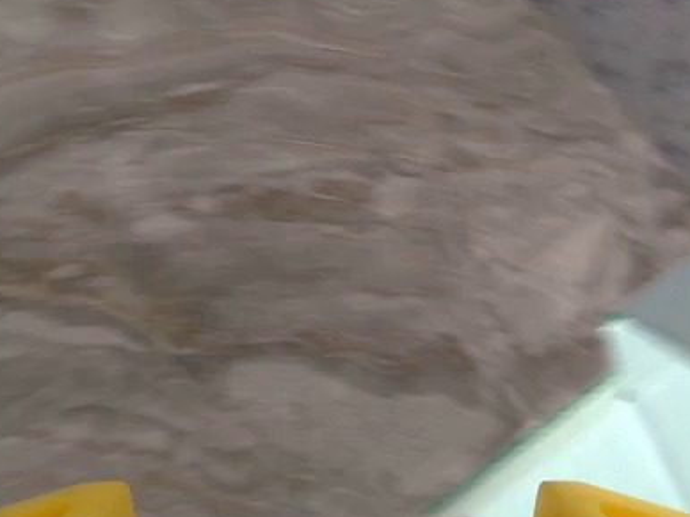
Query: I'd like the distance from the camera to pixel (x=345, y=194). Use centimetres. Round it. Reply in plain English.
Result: Its depth is about 48 centimeters.
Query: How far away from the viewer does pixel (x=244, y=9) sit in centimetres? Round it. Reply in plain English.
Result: About 53 centimeters.
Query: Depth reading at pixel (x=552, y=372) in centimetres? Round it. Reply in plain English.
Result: It's 48 centimeters away.
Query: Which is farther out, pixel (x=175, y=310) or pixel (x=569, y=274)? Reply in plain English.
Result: Pixel (x=569, y=274), by depth.
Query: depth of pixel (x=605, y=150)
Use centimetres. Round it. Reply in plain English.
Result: The camera is 66 centimeters from pixel (x=605, y=150).
